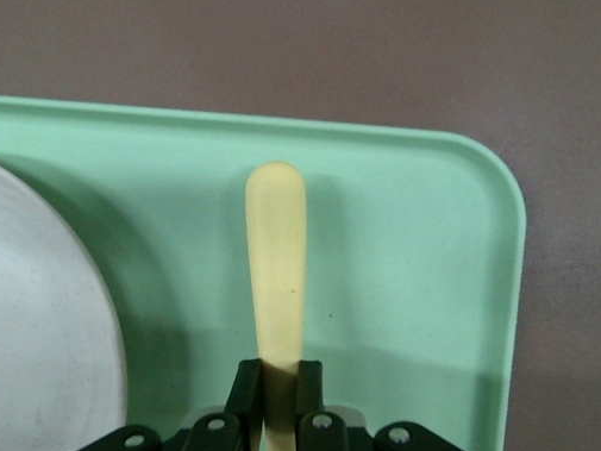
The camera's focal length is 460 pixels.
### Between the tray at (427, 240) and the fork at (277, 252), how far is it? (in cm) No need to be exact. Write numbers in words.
Seven centimetres

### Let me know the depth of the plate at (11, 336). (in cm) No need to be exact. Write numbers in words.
Twenty centimetres

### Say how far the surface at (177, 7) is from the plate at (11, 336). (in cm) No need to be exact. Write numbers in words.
Sixteen centimetres

